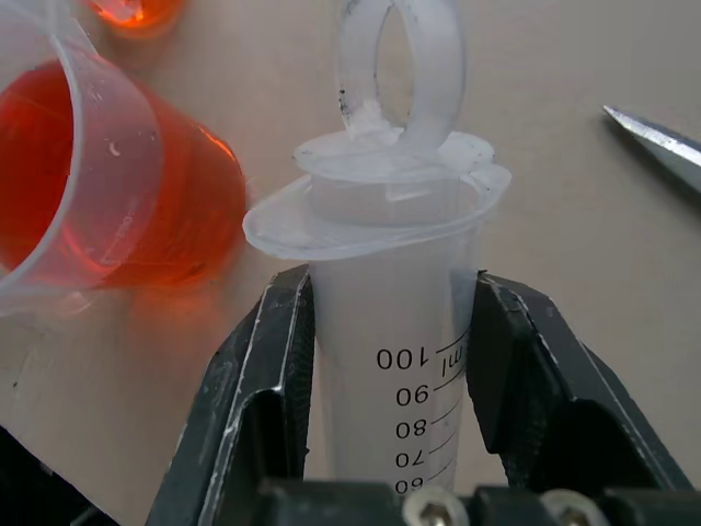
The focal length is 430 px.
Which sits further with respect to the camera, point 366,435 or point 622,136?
point 622,136

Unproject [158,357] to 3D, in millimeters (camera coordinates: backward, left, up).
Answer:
(-214, 92, -46)

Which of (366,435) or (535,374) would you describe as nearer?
(535,374)

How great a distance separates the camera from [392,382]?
0.09m

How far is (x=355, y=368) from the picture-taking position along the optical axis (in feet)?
0.28

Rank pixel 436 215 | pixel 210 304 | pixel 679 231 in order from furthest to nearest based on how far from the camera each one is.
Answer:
pixel 210 304
pixel 679 231
pixel 436 215

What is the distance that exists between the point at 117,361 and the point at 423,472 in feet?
0.59

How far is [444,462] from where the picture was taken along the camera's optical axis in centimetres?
10.2

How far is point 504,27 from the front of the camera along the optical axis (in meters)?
0.18

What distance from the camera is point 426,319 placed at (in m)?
0.08

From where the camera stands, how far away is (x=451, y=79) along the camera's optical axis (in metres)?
0.07

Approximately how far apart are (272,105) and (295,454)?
6.80 inches

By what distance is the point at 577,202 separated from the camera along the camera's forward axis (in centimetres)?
17.2

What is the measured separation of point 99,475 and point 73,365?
0.06 meters

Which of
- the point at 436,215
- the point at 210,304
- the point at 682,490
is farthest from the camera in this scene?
the point at 210,304

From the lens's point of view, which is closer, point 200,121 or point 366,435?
point 366,435

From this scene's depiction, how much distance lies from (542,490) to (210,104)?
0.672ft

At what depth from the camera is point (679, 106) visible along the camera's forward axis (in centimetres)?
16.1

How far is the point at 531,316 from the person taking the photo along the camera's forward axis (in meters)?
0.07

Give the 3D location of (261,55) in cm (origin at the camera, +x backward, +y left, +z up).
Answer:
(-20.3, 3.9, 9.8)

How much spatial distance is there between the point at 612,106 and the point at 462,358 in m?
0.14

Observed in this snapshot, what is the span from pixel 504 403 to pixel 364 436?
34 mm

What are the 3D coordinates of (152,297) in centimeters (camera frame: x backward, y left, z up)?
(-21.4, 9.5, -1.7)
